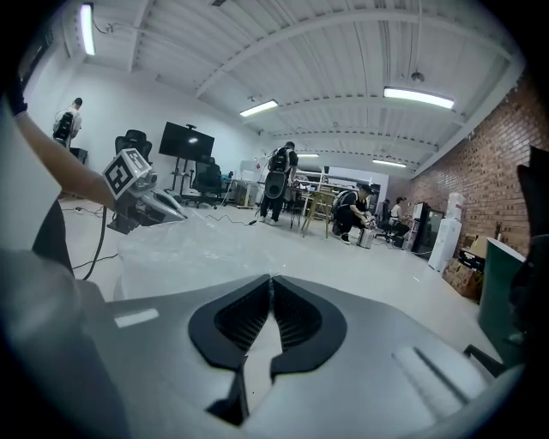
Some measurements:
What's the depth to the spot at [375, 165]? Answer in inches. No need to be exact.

163 in

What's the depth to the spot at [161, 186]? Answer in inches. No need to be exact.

96 in

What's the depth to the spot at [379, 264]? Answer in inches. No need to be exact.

49 in

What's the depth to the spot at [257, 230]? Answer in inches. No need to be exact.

71 in

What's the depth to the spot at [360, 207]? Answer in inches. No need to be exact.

87 in

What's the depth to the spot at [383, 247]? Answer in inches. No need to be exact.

83 in

